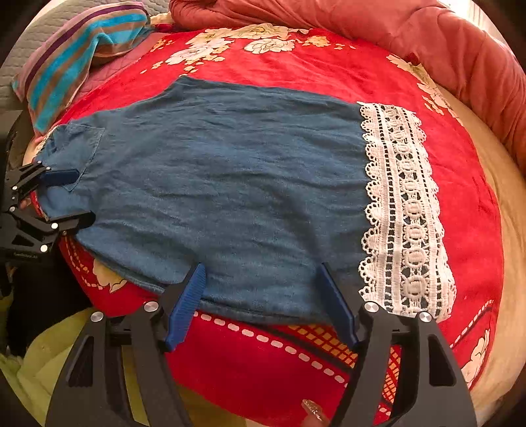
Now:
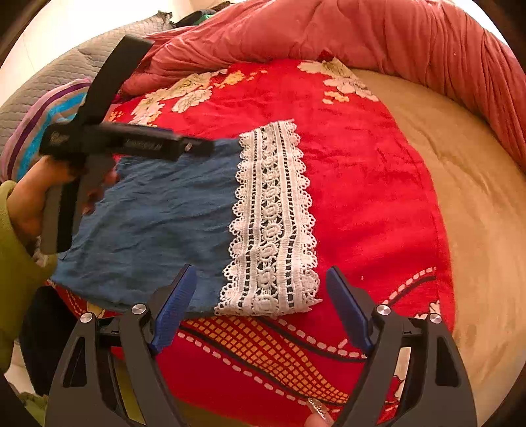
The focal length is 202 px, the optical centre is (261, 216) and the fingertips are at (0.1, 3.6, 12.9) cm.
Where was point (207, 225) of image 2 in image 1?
[330, 200]
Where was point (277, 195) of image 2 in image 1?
[419, 192]
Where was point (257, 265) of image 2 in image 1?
[401, 270]
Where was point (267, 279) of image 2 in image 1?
[419, 289]
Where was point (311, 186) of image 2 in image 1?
[438, 192]
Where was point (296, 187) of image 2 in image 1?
[430, 188]
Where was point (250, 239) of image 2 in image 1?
[389, 235]
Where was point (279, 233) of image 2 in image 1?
[424, 237]
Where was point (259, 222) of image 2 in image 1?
[401, 217]
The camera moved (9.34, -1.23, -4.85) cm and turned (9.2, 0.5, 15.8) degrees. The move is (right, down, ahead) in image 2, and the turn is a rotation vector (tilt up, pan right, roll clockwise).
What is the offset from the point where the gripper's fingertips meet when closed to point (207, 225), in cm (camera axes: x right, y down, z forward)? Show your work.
Match in image 1: (330, 200)
Lens distortion: small
Corrected for the turn = (330, 200) rotated by (-9.2, -0.5, -15.8) degrees = (325, 214)
Parallax in x = 325 - 207 = 118 px
Pixels from centre = 325 - 261 = 64 px
Depth = (focal length * move right - pixels from centre * move ahead) / parallax = (202 * 9.34 - 64 * (-4.85)) / 118 = (1886.68 - (-310.4)) / 118 = 2197.08 / 118 = 18.6 cm
Right of the camera = (x - centre x) * depth / focal length = (207 - 261) * 18.6 / 202 = -5.0 cm
Down from the camera = (y - centre y) * depth / focal length = (225 - 216) * 18.6 / 202 = 0.8 cm
From the fingertips = (right, down, depth) - fingertips = (-5.0, 0.8, 18.6) - (0.1, 3.6, 12.9) = (-5.1, -2.8, 5.7) cm
Between the fingers? no
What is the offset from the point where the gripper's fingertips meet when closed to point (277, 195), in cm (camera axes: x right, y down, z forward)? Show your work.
Match in image 1: (419, 192)
Lens distortion: too large to triangulate
Estimated depth ~ 16.7 cm
Right of the camera = (x - centre x) * depth / focal length = (277 - 261) * 16.7 / 202 = 1.3 cm
Down from the camera = (y - centre y) * depth / focal length = (195 - 216) * 16.7 / 202 = -1.7 cm
From the fingertips = (right, down, depth) - fingertips = (1.3, -1.7, 16.7) - (0.1, 3.6, 12.9) = (1.2, -5.3, 3.8) cm
Between the fingers? no
